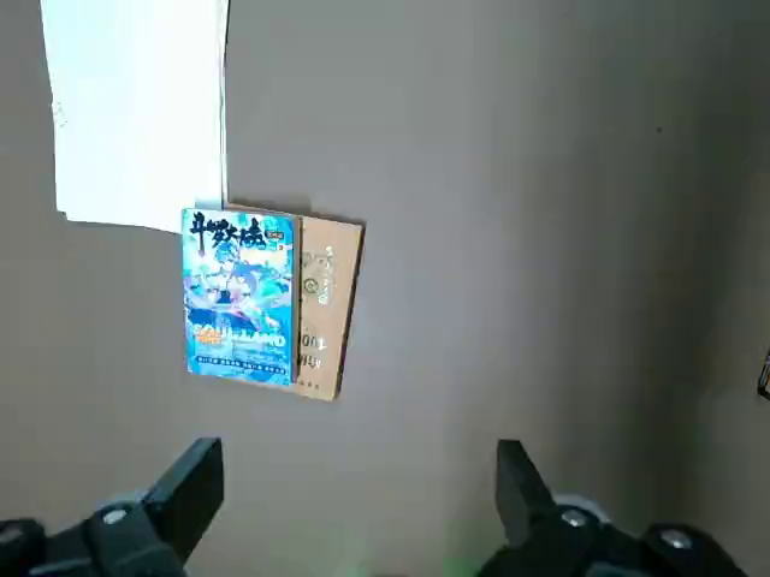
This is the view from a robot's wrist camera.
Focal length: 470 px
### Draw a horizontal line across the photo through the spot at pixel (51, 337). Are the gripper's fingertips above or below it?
below

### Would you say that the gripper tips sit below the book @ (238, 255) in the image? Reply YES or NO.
YES

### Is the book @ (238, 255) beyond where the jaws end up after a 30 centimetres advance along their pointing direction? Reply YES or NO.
YES

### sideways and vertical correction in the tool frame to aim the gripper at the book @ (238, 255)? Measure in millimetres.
left by 175 millimetres / up by 47 millimetres

